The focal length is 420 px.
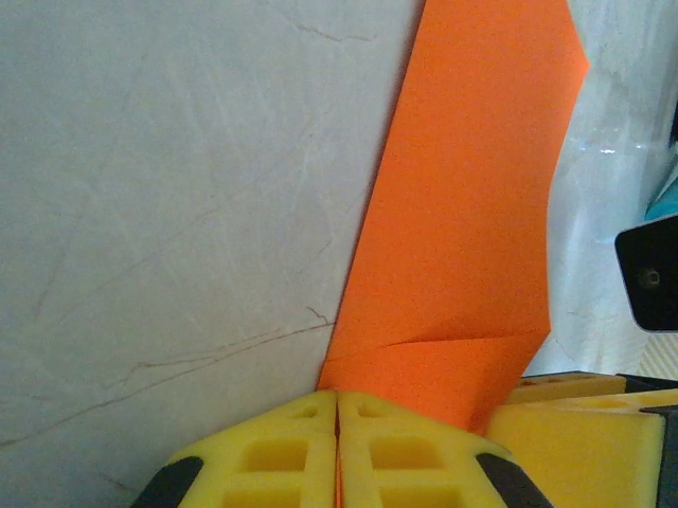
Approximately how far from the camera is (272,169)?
2.68 inches

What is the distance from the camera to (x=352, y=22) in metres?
0.072

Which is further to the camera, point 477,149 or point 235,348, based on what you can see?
point 477,149

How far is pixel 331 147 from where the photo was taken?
7.6 cm

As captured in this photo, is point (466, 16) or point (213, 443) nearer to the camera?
point (213, 443)

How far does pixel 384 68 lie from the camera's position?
80mm

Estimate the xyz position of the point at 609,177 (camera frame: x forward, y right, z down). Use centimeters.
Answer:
(20.8, 14.0, -4.0)

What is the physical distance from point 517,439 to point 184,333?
9.2 centimetres

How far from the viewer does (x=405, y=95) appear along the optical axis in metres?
0.085

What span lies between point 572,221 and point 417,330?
0.118 metres

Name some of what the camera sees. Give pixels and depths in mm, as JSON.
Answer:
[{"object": "orange sheet", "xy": [466, 212], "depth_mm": 112}]

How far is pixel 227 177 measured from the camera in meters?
0.063

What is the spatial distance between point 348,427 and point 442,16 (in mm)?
84

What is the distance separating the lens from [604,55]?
160 mm

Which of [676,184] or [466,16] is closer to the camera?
[466,16]

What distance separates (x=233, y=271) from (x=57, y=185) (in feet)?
0.090

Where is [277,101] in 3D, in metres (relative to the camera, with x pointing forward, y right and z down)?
(0.065, -0.009, -0.024)

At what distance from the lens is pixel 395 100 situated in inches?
3.31
